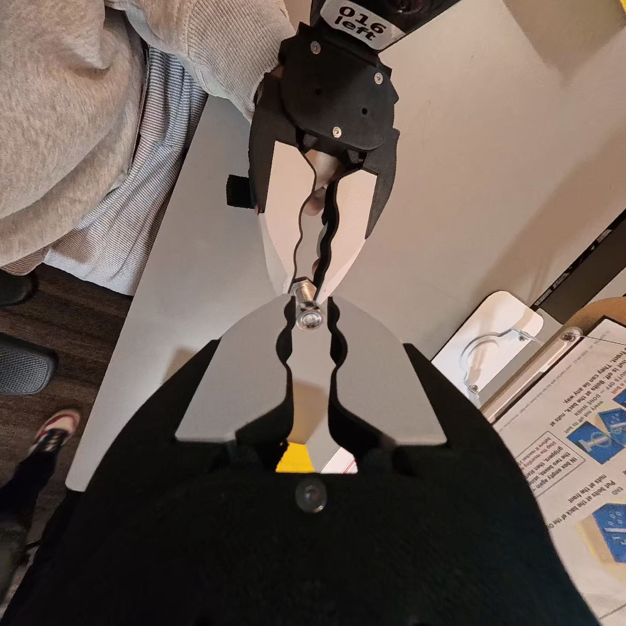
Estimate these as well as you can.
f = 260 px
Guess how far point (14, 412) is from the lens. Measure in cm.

117.9 centimeters.

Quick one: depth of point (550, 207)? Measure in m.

0.389 meters.

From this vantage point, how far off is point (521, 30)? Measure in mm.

282 millimeters.

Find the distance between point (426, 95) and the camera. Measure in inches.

11.5 inches.

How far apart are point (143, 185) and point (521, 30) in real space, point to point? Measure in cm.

46.7 centimeters.

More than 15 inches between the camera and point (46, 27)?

No.

